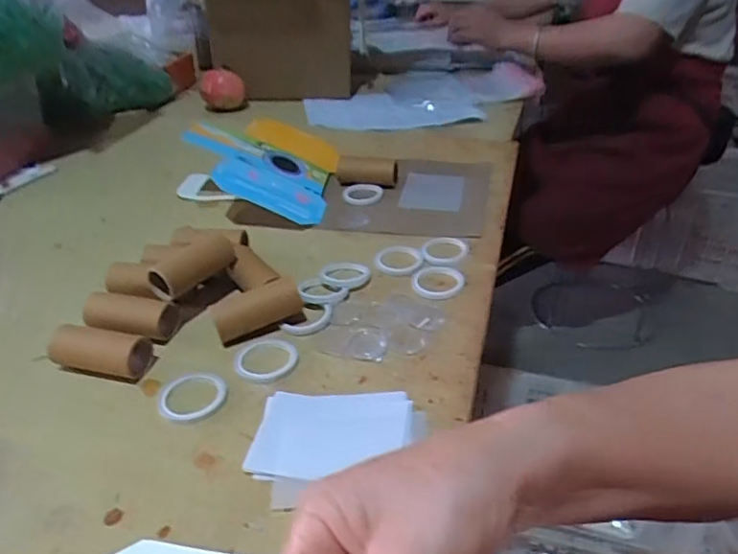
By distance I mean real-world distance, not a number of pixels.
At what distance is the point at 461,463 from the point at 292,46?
2.987 ft

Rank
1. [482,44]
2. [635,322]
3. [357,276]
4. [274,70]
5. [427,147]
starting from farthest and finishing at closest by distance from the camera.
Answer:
[635,322], [482,44], [274,70], [427,147], [357,276]

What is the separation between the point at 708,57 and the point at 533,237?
542 millimetres

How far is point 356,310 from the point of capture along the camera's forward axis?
500mm

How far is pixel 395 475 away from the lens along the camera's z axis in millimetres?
221

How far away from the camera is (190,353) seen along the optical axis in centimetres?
46.3

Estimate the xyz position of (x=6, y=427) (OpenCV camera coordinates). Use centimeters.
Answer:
(-25.7, 10.6, 40.8)

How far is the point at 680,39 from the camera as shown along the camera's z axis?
1.182m

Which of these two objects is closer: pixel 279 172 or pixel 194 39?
pixel 279 172

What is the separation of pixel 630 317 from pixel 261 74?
49.46 inches

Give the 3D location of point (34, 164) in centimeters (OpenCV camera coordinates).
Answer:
(-46.1, -15.5, 79.1)

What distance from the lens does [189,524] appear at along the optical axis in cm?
33.6

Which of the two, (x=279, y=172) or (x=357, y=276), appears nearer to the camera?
(x=357, y=276)

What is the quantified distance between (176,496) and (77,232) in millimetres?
400

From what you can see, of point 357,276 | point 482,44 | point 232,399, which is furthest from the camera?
point 482,44

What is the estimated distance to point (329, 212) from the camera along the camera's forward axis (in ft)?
2.149

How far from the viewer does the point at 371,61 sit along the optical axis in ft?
3.616

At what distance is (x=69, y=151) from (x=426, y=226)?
1.848 ft

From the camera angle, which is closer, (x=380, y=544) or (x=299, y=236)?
(x=380, y=544)

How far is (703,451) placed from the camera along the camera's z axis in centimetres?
27.9

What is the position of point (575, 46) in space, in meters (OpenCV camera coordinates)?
(0.433, -0.483, 1.205)

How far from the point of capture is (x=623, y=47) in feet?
3.809

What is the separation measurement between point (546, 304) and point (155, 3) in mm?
1305
